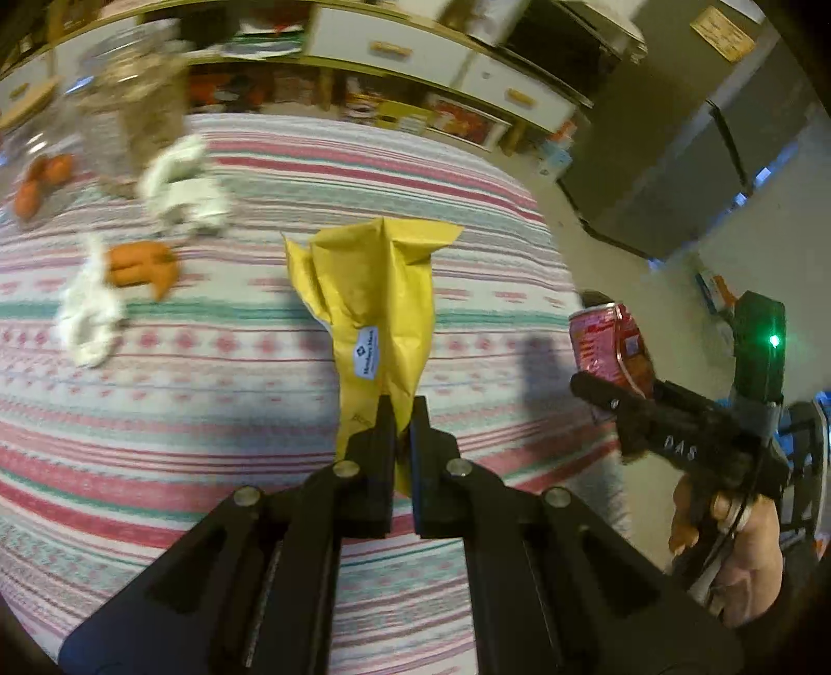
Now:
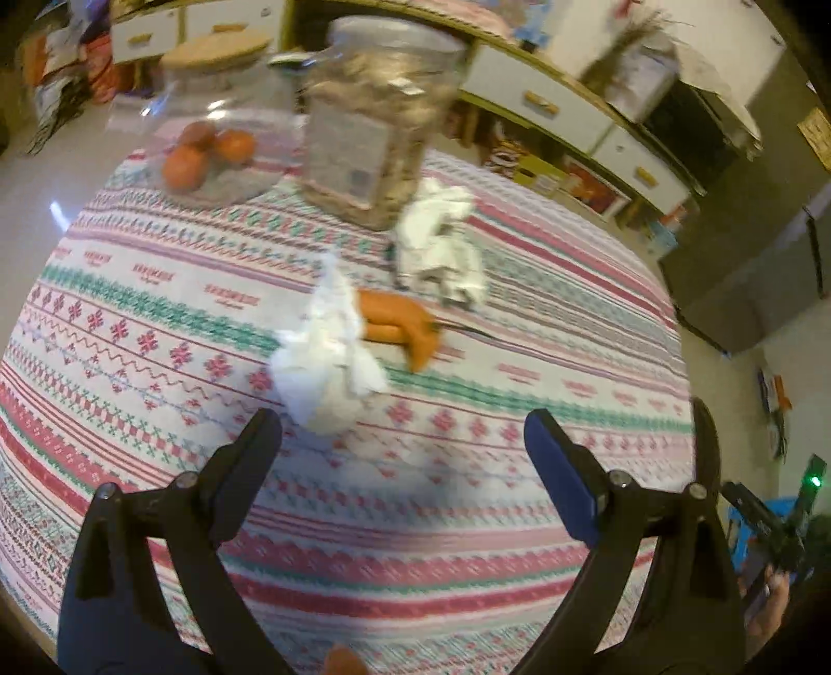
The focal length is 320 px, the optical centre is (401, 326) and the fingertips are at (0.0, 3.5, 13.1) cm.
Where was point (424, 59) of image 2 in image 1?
[137, 49]
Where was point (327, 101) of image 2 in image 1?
[84, 112]
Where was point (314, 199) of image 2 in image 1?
[107, 189]
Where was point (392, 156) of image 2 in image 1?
[131, 133]
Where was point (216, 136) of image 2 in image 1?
[46, 166]
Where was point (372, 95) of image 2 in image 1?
[108, 93]
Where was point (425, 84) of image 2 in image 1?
[143, 67]
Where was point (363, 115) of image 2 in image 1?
[104, 112]
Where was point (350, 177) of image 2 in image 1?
[114, 162]
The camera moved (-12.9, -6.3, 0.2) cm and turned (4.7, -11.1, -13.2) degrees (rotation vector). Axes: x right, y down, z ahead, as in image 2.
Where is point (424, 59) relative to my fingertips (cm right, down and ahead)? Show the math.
Same point in image 1: (137, 49)
Lens distortion: too large to triangulate
Estimated depth: about 14.2 cm
Right of the camera: about 1.4 cm
Down from the camera: about -16.1 cm
Offset = (right, down, depth) - fingertips = (1.4, -16.1, 14.2) - (0.0, 3.5, 13.1) = (1.4, -19.6, 1.1) cm
Would the fingertips close on that exact spot? no
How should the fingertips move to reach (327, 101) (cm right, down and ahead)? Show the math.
Same point in image 1: (84, 112)
Lens distortion: too large to triangulate
Estimated depth: about 15.5 cm
Right of the camera: about -4.5 cm
Down from the camera: about -13.7 cm
Offset = (right, down, depth) - fingertips = (-4.5, -13.7, 15.5) - (0.0, 3.5, 13.1) = (-4.5, -17.2, 2.4) cm
Would the fingertips close on that exact spot? no
